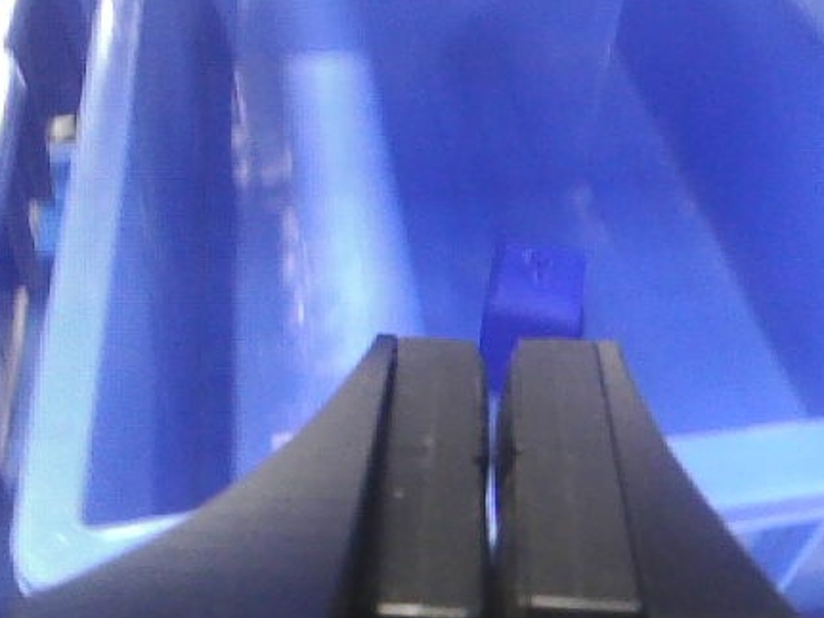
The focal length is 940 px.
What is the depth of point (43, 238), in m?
0.48
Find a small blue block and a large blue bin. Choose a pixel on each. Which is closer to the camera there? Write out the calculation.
Small blue block: at (536, 293), depth ≈ 43.2 cm
Large blue bin: at (369, 73), depth ≈ 67.1 cm
Compare the depths: 43.2 < 67.1
Answer: small blue block
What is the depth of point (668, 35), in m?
0.62
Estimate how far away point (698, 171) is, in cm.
58.6
